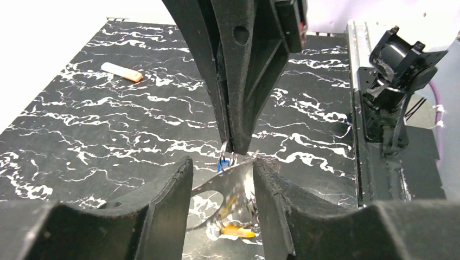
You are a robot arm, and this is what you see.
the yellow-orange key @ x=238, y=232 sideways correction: 2.2 centimeters to the right
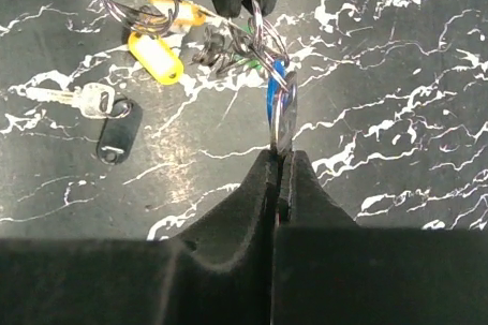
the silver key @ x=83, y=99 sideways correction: 14.3 centimeters to the left
